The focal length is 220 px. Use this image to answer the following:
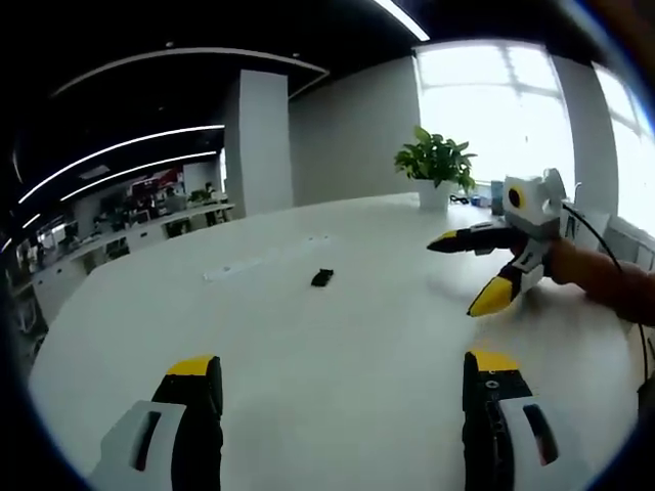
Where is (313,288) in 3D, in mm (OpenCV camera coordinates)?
(-30, 41, 269)

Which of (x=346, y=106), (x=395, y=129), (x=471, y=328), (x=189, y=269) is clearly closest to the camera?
(x=471, y=328)

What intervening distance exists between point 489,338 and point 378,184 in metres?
2.741

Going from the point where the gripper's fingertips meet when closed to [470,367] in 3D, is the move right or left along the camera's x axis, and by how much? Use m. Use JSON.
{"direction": "right", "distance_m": 0.073}

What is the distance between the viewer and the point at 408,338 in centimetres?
17.2

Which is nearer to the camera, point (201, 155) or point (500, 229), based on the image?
point (500, 229)

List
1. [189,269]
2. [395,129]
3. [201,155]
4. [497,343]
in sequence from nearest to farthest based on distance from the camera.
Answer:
[497,343], [189,269], [395,129], [201,155]

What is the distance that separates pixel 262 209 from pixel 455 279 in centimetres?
270.7

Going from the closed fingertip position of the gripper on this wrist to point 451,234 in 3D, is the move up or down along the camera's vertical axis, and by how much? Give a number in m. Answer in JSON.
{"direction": "up", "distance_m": 0.080}

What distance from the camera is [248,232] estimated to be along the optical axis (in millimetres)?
589

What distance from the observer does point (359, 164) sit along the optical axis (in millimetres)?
2754

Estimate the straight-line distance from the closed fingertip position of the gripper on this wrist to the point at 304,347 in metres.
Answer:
0.058

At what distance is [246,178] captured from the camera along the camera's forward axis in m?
2.381

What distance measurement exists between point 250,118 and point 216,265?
2.690m

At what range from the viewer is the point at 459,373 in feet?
0.412

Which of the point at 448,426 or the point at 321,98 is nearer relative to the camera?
the point at 448,426

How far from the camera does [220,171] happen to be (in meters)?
4.803

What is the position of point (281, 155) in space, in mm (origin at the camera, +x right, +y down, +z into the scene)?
(-747, -1359, 2635)

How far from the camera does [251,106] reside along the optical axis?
213.7 cm

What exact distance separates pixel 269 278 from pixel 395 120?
2678 mm

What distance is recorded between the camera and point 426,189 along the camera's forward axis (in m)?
0.842

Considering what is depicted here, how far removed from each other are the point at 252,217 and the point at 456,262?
77.9 centimetres

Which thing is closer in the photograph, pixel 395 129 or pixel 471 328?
pixel 471 328

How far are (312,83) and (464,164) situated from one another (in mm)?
3190

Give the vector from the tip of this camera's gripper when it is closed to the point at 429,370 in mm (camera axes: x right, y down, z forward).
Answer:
(71, 34, 10)

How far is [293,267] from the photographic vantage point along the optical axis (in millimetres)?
339

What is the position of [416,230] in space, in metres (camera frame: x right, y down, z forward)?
(0.195, -0.064, 0.509)
